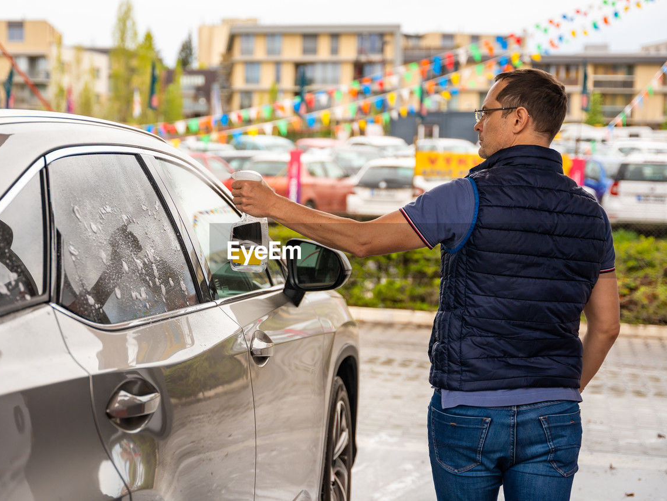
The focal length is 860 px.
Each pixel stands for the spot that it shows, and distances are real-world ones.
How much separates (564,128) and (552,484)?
42.3m

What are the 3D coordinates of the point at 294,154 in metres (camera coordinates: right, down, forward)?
(-0.69, -1.68, 15.13)

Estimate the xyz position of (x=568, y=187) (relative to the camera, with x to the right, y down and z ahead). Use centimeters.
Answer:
(68, -18, 251)

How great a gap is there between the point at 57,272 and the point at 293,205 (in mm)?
859

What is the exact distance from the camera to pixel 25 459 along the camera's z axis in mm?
1491

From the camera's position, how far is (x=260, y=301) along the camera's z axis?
2.98 meters

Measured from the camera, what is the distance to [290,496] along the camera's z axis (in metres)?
2.93

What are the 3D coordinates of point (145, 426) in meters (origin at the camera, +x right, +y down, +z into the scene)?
(-0.40, 0.37, 1.83)

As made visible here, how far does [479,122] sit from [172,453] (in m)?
1.38

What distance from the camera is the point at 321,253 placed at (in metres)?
3.18

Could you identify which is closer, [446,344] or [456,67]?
[446,344]

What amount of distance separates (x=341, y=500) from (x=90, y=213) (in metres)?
2.20

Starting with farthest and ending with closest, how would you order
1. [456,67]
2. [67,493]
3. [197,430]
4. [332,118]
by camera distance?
[332,118], [456,67], [197,430], [67,493]

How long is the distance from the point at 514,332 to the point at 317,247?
0.98 meters

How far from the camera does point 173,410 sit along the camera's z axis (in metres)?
1.95

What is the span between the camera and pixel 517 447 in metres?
2.45

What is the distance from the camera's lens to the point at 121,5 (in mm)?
49186

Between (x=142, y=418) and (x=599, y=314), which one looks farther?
(x=599, y=314)

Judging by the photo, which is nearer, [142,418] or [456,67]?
[142,418]

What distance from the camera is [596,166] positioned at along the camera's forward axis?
2057 centimetres

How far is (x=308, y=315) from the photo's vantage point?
3.39m

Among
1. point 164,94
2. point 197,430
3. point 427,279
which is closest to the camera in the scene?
point 197,430

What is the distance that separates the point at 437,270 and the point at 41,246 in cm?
955
